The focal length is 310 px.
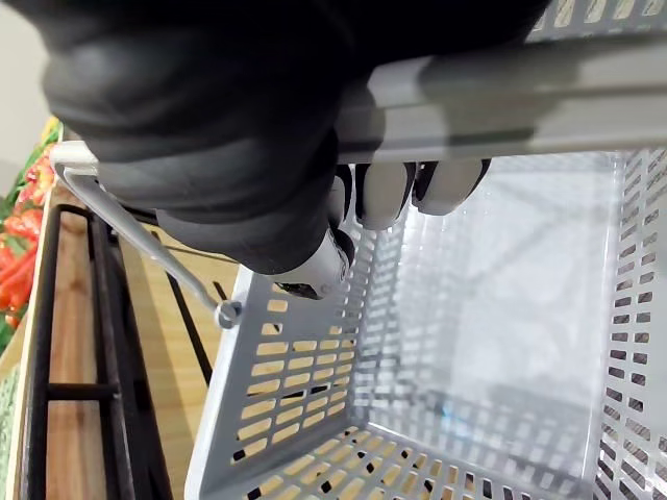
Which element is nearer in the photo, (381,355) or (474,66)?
(474,66)

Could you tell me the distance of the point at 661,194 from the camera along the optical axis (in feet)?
0.67

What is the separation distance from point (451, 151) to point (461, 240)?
10.04 inches

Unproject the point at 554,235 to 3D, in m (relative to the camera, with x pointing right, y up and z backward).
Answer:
(0.202, 0.021, -0.275)

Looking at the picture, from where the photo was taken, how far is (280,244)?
7.9 centimetres

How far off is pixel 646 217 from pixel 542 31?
14.6cm

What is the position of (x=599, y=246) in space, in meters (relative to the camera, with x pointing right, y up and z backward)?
(0.230, 0.012, -0.260)

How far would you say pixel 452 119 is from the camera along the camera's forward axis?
0.07m

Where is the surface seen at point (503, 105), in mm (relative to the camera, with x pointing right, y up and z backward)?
(35, 30, -62)

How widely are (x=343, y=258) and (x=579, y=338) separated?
0.838 feet

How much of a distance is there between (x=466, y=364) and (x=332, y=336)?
12.8 cm

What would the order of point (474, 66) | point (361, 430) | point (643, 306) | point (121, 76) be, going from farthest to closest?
point (361, 430)
point (643, 306)
point (474, 66)
point (121, 76)

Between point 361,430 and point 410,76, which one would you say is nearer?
point 410,76

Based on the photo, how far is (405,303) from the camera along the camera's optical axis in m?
0.32

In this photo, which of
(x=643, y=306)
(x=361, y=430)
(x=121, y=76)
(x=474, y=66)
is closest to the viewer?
(x=121, y=76)

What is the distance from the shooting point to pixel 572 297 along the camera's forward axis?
26.3cm

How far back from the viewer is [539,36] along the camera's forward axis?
0.644 feet

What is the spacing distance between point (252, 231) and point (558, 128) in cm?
6.6

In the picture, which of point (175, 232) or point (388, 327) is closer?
point (175, 232)

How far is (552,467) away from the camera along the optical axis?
245 millimetres

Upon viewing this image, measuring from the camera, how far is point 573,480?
234 mm

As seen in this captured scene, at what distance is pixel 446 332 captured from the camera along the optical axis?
303 mm

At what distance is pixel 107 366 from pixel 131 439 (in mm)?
125
